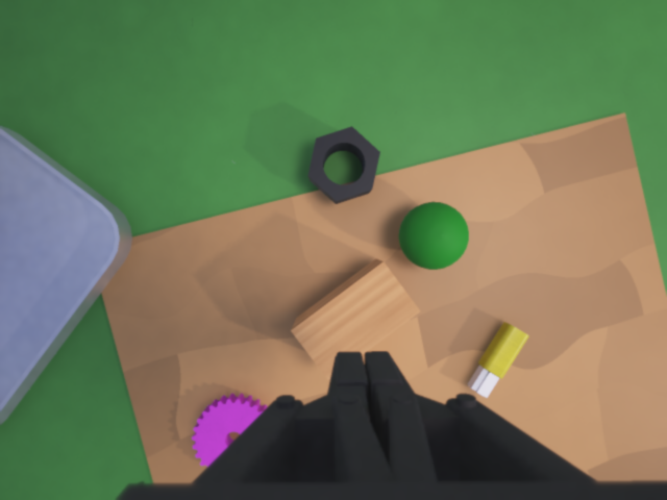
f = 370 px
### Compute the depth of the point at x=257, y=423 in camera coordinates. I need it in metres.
The z-distance from the camera to the point at x=257, y=423 is 0.080 m.

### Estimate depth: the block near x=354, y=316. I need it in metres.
The distance between the lens and the block near x=354, y=316 is 0.207 m.

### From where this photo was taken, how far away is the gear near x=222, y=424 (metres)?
The distance between the lens and the gear near x=222, y=424 is 0.232 m.

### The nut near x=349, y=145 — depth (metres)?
The estimated depth of the nut near x=349, y=145 from the camera is 0.221 m.

